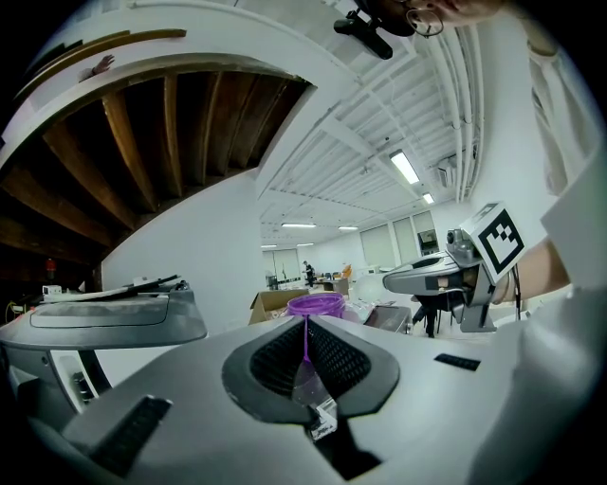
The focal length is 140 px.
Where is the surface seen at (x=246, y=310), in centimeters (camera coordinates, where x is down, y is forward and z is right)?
(83.5, 159.8, -72.5)

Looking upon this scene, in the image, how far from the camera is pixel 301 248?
552.6 centimetres

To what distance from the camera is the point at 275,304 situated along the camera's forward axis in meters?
1.210

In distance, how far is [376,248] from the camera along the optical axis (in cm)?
498.3

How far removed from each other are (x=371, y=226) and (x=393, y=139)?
3687 mm

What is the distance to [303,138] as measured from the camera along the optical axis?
133.1cm

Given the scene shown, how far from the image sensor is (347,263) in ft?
16.584

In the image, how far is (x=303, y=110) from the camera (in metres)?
0.984

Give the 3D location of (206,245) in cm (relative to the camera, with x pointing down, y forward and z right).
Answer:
(3.4, 135.0, -104.9)

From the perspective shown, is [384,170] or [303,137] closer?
[303,137]

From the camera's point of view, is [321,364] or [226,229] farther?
[226,229]

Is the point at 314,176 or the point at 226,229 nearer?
the point at 226,229

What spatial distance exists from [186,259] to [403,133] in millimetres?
2753

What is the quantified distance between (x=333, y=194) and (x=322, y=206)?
554mm

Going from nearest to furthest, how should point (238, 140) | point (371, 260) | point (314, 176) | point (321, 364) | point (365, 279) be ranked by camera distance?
point (321, 364) < point (365, 279) < point (238, 140) < point (314, 176) < point (371, 260)

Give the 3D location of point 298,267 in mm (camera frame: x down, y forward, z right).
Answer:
(914, 5159, -246)

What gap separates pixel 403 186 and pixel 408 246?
9.027ft

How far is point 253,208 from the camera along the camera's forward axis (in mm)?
1843

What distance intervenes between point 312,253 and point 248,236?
152.72 inches

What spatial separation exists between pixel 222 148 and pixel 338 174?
2.025 m

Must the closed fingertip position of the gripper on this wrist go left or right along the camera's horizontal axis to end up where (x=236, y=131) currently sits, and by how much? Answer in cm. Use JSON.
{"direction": "left", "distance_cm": 57.7}

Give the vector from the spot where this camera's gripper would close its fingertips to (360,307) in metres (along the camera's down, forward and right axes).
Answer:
(0.209, 0.419, 0.217)

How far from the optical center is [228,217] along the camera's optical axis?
1.563m

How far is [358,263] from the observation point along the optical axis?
495.0 cm

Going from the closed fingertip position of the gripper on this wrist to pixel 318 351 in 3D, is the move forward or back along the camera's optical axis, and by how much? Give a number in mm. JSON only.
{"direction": "back", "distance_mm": 23}

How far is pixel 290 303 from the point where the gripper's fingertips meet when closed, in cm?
34.3

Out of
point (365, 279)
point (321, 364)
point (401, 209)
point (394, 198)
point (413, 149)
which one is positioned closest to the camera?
point (321, 364)
